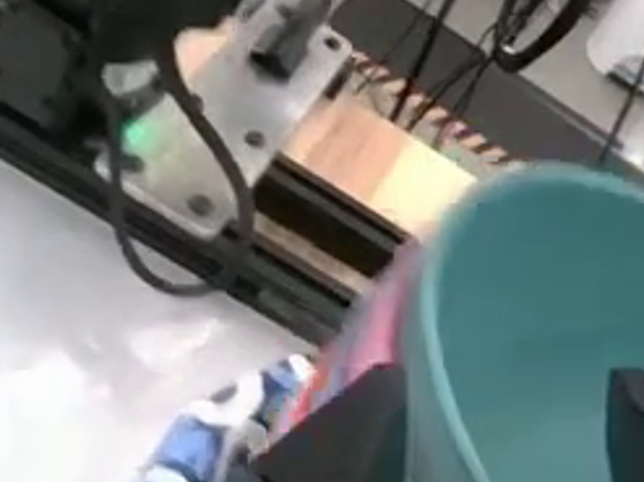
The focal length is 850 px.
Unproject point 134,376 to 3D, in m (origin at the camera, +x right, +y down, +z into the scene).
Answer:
(-0.064, 0.047, 0.301)

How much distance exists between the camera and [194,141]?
344mm

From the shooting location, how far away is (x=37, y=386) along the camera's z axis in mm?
286

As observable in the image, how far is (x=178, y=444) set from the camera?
218 millimetres

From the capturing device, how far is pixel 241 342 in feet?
1.071

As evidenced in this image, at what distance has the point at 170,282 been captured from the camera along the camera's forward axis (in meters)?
0.327

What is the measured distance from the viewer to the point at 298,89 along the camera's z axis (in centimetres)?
40.1

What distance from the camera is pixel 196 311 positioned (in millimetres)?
327

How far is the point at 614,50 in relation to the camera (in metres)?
2.772

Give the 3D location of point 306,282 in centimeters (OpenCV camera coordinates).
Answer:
(-0.5, 1.7, 33.4)

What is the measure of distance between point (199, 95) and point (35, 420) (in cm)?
15.1

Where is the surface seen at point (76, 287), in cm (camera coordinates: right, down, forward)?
(-8.7, 1.7, 31.4)

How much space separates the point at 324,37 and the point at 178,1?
0.582 ft

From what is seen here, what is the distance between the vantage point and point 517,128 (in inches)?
89.05

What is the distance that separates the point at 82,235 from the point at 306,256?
0.282ft
